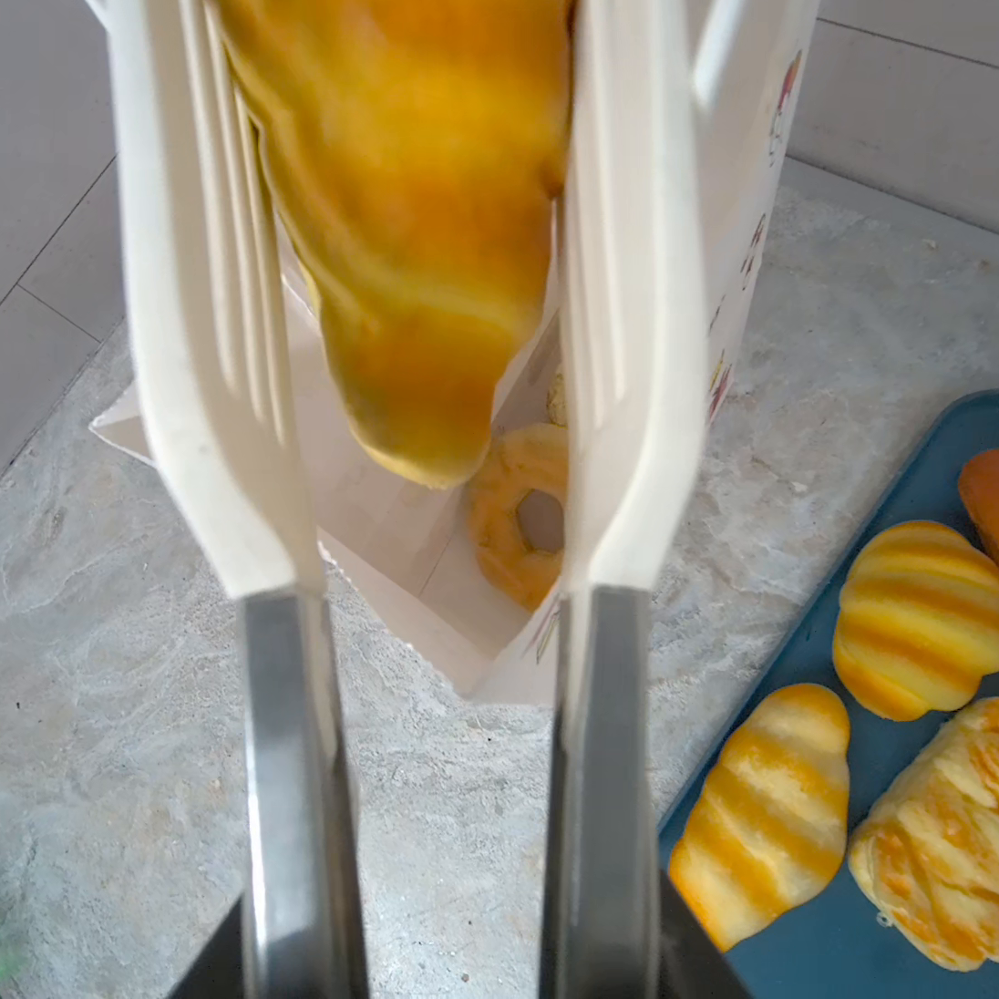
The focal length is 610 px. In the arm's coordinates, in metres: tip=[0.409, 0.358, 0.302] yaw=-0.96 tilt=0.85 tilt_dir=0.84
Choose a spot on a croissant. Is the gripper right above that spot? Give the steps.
Croissant: at (395, 16)
Spot straight below the gripper: (565, 766)
Error right in the picture: about 0.010 m (measured parallel to the ground, though from here the point appears left of the landing spot)
Error up in the picture: about 0.088 m
Picture right, in the arm's axes = (cos(yaw), sin(yaw)) = (cos(-0.96), sin(-0.96)) = (0.574, -0.819)
Picture up, in the arm's axes = (-sin(yaw), cos(yaw)) = (0.819, 0.574)
Move = error right * picture right + error up * picture up = 0.010 * (0.574, -0.819) + 0.088 * (0.819, 0.574) = (0.078, 0.042) m
Target = tip + move = (0.409, 0.358) + (0.078, 0.042) = (0.487, 0.400) m
Distance to move = sqrt(0.078^2 + 0.042^2) = 0.089 m
Lined up (within 0.02 m)? 0.089 >= 0.02, so no
